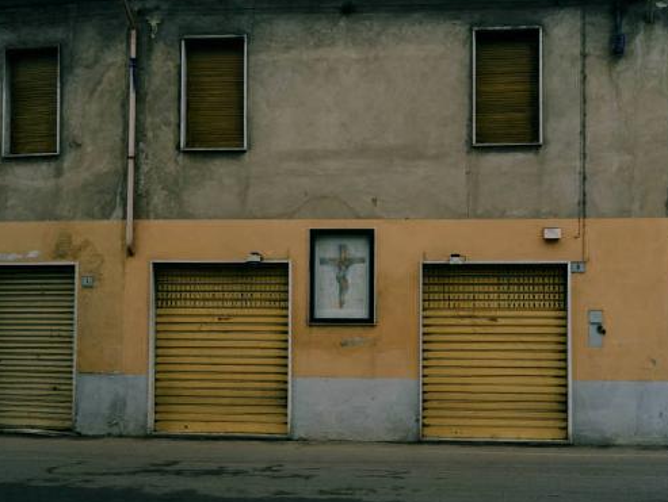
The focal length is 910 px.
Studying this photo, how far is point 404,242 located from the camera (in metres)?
13.8

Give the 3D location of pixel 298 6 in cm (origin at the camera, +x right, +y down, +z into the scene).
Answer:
(-55, -382, 1421)

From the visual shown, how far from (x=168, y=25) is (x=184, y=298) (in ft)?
14.3

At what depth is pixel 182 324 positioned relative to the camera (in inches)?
567

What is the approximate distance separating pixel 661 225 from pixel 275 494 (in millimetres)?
7219

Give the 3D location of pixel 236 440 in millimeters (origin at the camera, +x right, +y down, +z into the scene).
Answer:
(-1497, 2911, 13983)

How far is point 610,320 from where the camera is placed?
44.3 ft

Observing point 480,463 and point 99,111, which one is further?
point 99,111

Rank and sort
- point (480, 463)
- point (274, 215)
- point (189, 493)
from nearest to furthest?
point (189, 493) < point (480, 463) < point (274, 215)

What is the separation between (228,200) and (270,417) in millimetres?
3422

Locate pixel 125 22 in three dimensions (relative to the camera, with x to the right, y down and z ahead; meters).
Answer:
(-3.34, -3.66, 14.59)

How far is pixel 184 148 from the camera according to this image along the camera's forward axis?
1434 centimetres

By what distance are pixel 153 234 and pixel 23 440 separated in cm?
374

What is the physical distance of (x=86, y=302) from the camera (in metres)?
14.5

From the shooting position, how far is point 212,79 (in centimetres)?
1448

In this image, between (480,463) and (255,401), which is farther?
(255,401)

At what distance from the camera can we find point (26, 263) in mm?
14761

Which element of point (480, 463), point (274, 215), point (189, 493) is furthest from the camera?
point (274, 215)

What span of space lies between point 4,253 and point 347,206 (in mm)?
5682

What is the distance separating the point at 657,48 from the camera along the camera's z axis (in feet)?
44.7

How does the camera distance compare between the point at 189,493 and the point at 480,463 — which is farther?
the point at 480,463

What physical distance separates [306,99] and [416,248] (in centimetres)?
288

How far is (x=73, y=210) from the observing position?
1459cm
